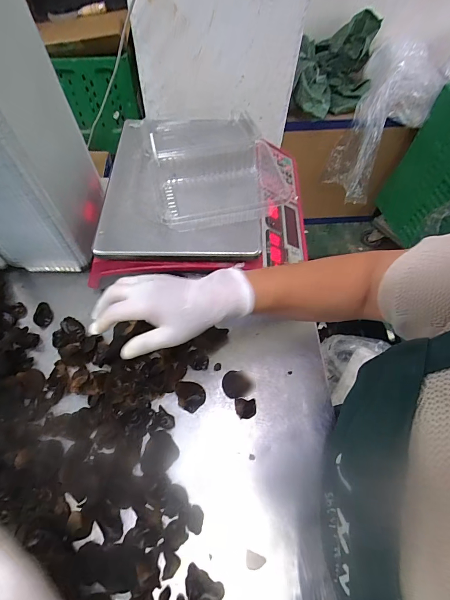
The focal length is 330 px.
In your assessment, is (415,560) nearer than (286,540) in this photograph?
Yes

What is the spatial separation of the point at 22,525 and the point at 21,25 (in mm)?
545

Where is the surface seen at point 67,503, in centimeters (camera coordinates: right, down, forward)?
(-17.8, 23.1, 34.2)

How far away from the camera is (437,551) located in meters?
0.174

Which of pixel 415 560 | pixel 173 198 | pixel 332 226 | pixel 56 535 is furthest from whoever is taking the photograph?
pixel 332 226

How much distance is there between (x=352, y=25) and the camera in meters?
1.231

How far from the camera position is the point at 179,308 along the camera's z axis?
32.2 cm

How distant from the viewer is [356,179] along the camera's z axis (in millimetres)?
1344

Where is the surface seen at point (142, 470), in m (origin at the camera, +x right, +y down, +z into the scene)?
(-0.098, 0.203, 0.367)

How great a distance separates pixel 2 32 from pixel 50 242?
9.24 inches

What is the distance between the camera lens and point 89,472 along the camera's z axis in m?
0.363

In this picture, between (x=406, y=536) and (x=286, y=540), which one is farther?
(x=286, y=540)

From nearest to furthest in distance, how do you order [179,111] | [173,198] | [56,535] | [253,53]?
[56,535]
[173,198]
[253,53]
[179,111]

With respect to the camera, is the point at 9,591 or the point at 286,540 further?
the point at 286,540

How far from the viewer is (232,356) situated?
0.457m

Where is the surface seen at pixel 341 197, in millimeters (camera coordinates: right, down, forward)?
(581, -507, 1725)

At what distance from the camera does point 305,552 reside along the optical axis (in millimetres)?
337

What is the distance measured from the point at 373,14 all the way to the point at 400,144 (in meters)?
0.436

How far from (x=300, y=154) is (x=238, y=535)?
4.687 feet

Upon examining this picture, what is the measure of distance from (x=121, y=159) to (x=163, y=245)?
0.622 feet

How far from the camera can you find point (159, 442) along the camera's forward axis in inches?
15.21

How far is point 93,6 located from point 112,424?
1.336m

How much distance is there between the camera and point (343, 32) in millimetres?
1257
